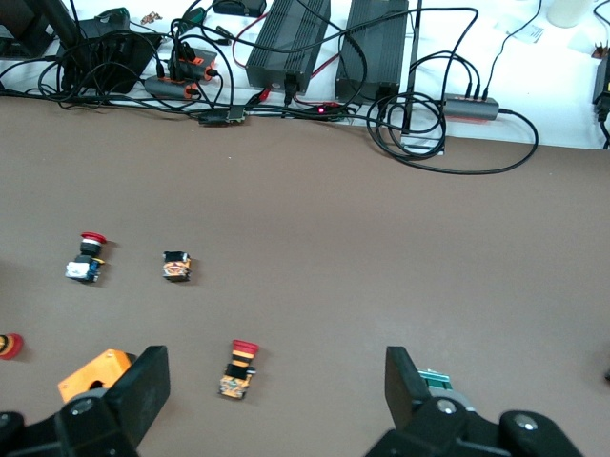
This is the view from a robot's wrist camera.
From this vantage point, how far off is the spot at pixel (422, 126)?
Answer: 0.684 metres.
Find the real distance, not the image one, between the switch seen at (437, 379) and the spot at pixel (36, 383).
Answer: Approximately 0.573 metres.
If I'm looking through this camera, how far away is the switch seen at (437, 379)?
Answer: That's 0.478 metres.
